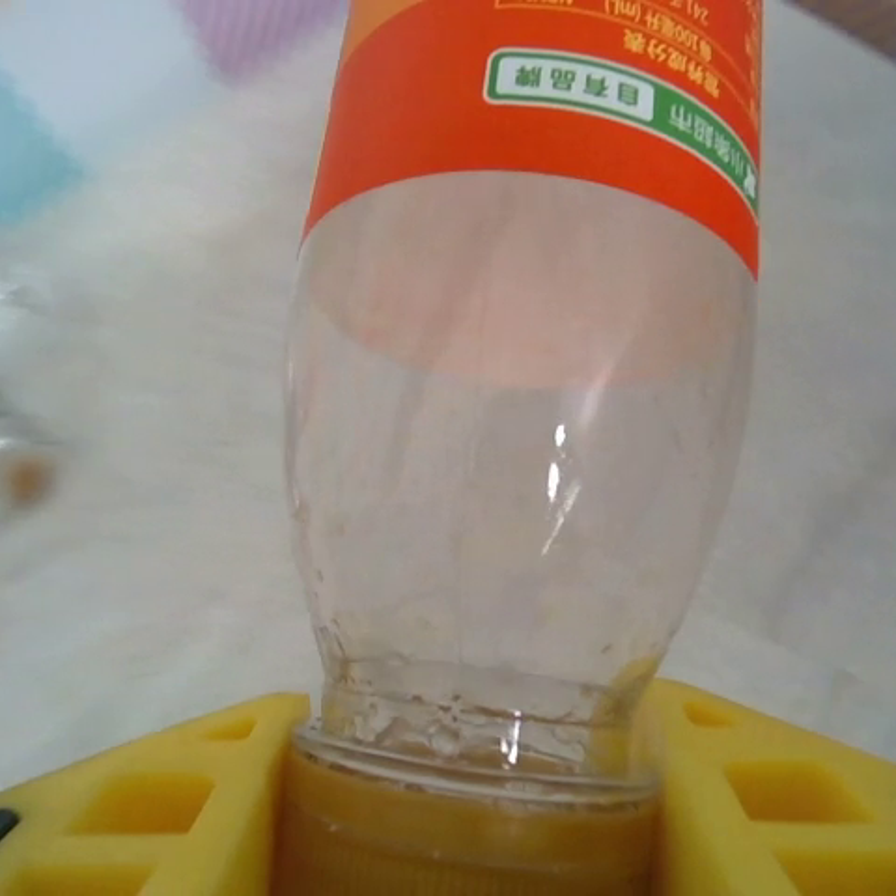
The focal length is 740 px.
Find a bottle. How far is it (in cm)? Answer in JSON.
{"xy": [523, 325], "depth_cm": 7.9}
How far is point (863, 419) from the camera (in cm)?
24.9
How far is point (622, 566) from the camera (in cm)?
7.8
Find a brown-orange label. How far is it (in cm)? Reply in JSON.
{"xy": [628, 94], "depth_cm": 8.5}
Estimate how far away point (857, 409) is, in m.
0.251
